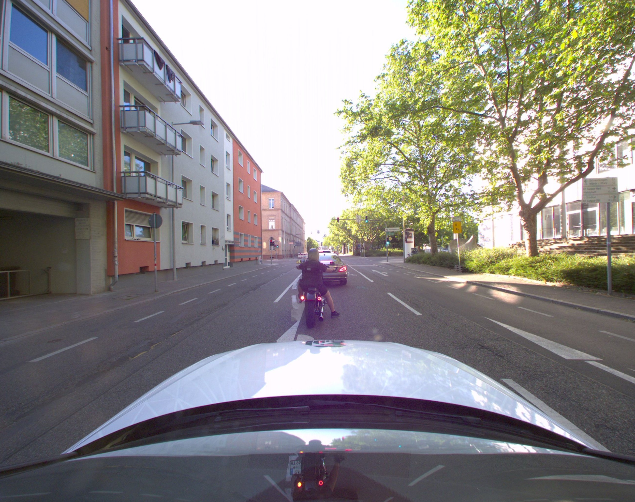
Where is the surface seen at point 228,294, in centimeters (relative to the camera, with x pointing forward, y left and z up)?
(939, 346, -165)

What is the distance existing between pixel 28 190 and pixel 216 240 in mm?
11958

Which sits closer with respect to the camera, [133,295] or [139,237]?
[133,295]

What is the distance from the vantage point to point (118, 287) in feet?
33.5

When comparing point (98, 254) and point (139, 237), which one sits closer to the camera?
point (98, 254)

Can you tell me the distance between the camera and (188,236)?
15.5 m

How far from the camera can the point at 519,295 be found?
806cm

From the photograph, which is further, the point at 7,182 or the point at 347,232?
the point at 347,232

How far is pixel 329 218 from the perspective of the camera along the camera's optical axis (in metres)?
75.4

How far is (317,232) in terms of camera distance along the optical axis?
5212 centimetres

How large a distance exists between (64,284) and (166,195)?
5036 mm

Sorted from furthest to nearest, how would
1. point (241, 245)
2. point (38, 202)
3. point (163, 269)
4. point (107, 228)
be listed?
point (241, 245)
point (163, 269)
point (107, 228)
point (38, 202)

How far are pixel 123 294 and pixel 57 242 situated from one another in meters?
3.17

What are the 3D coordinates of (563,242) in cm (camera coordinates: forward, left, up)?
(1672, -1763, 64)

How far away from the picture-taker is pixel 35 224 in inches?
365

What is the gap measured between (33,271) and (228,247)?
1342 cm

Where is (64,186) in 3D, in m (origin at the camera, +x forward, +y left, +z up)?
(7.32, 7.62, 1.93)

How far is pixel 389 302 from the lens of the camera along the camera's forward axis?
6.94 metres

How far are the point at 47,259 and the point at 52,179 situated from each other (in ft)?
13.8

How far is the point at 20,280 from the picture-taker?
30.5 ft

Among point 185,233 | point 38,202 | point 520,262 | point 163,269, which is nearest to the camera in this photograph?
point 38,202

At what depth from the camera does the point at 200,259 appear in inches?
645

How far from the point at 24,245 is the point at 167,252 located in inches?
190
